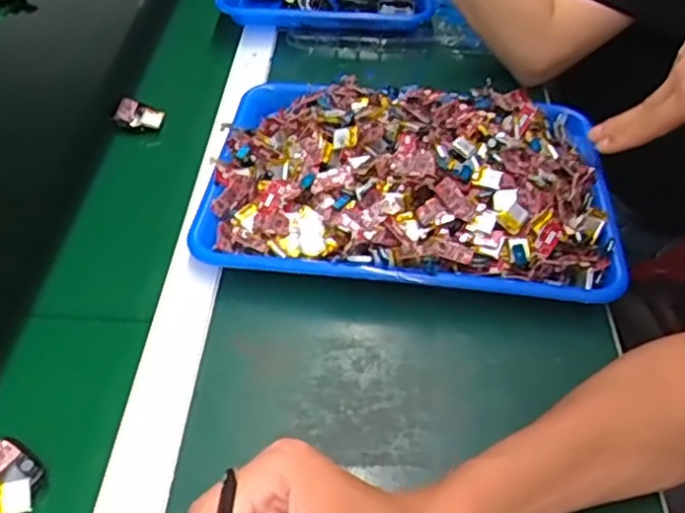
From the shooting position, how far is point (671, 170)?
782mm

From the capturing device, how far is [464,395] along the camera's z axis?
1.521 ft

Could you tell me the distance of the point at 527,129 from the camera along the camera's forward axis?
0.585 m

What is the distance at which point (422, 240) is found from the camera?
511 mm

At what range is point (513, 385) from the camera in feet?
1.543

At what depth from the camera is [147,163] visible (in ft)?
2.214

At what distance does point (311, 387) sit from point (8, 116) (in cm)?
191.7

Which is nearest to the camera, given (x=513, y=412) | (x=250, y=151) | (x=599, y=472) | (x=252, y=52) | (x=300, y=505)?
(x=300, y=505)

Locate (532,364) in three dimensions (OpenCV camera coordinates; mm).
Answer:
(133, 76, 480)

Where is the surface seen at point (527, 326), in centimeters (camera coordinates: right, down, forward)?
(13.5, 5.1, 50.1)

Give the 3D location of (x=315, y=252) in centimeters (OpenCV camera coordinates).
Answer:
(-2.1, -0.3, 51.7)

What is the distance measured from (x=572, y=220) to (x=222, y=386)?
11.65 inches

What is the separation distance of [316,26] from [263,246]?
354 mm

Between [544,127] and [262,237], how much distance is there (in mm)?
263

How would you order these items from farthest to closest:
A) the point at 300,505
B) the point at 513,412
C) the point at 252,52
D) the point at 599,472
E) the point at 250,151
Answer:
the point at 252,52
the point at 250,151
the point at 513,412
the point at 599,472
the point at 300,505

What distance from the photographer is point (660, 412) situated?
15.42 inches

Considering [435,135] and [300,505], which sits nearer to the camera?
[300,505]

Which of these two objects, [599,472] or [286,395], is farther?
[286,395]

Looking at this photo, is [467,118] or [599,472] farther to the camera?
[467,118]

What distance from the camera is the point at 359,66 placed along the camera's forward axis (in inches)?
30.17

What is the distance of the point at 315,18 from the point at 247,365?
44.0cm

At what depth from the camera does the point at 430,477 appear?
421 mm

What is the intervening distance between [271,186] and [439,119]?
5.95 inches
